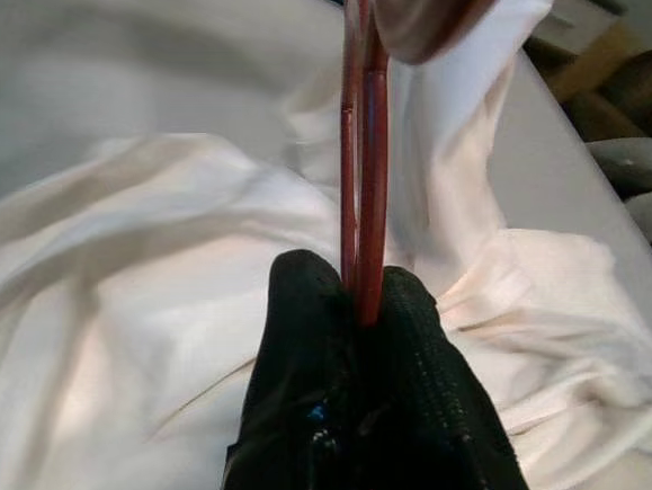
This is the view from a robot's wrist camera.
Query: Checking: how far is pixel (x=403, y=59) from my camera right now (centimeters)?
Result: About 6.0 centimeters
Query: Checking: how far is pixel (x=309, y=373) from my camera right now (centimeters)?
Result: About 6.1 centimeters
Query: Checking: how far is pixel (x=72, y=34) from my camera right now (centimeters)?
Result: About 31.1 centimeters
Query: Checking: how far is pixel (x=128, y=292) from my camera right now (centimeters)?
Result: About 17.6 centimeters
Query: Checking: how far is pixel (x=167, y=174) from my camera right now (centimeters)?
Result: About 21.3 centimeters
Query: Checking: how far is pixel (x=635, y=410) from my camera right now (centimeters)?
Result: About 21.3 centimeters
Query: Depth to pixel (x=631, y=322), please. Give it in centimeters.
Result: About 44.5 centimeters
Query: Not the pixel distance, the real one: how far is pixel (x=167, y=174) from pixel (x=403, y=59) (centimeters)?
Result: About 17.6 centimeters
